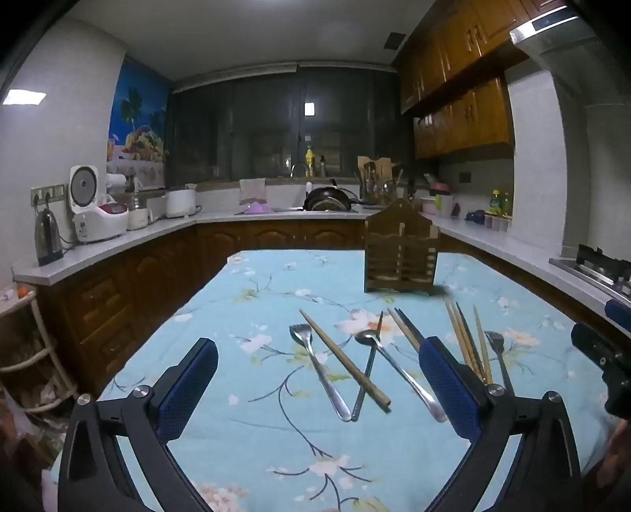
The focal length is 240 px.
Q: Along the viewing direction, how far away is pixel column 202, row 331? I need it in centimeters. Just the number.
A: 37.8
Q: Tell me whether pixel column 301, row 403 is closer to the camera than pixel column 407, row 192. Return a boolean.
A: True
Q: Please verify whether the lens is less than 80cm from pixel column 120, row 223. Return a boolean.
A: False
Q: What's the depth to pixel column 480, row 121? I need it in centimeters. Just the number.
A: 98.0
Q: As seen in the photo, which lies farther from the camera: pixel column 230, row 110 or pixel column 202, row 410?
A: pixel column 230, row 110
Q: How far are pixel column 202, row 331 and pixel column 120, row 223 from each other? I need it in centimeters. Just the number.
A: 113.8
